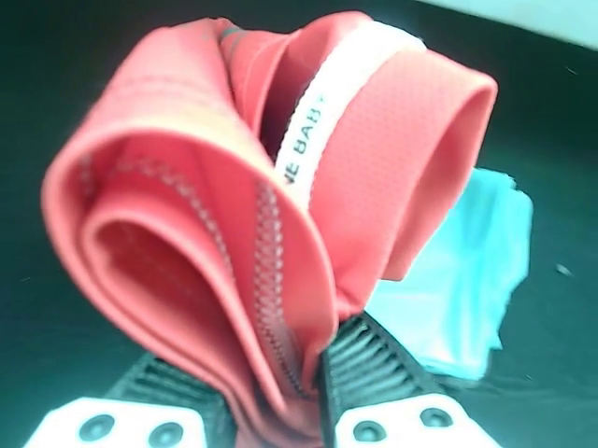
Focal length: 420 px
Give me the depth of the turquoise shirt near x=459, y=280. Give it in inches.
10.2 in.
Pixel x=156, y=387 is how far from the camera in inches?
3.4 in.
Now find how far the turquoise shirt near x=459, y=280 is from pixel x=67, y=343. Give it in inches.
9.7 in.
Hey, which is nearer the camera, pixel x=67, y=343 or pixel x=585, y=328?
Pixel x=67, y=343.
